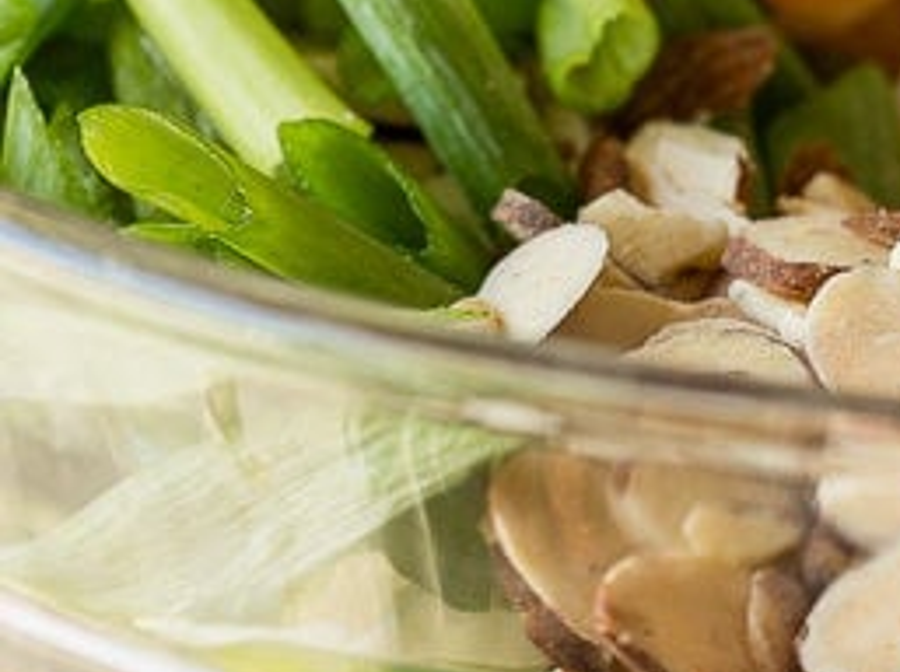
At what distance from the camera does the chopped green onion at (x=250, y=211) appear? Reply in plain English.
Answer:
The chopped green onion at (x=250, y=211) sits about 399 millimeters away.
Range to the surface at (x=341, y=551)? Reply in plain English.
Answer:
Roughly 367 millimeters from the viewpoint.
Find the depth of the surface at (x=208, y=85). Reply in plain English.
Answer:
About 422 millimeters.
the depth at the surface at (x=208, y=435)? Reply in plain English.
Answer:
About 369 millimeters from the camera.
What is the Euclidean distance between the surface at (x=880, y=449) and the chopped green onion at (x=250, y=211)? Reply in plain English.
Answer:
roughly 61 millimeters
